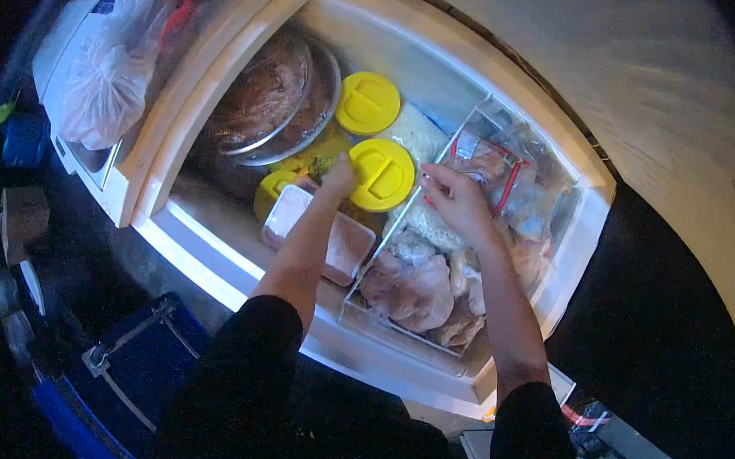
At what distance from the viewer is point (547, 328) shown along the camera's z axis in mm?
428

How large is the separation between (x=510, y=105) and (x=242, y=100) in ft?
1.878

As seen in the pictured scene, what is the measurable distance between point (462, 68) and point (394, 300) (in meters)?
0.462

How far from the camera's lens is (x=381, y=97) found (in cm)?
59.4

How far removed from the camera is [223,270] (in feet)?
1.279

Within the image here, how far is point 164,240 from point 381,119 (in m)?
0.554

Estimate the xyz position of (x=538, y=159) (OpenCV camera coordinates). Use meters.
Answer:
(0.328, -0.137, 0.419)

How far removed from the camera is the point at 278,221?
0.535 meters

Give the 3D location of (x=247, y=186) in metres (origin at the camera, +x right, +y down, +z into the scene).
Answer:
(-0.322, -0.116, 0.651)

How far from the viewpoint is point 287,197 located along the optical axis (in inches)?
21.41

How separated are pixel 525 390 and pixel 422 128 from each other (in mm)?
596

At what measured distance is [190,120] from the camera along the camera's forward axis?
0.340m

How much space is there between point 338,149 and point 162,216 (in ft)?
1.577

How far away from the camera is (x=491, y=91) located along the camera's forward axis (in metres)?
0.411

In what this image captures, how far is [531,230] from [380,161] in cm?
35.3

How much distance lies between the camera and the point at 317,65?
0.556 meters

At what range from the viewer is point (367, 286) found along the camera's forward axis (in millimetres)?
481

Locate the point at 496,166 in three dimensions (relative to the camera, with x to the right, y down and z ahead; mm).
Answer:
(233, -115, 426)
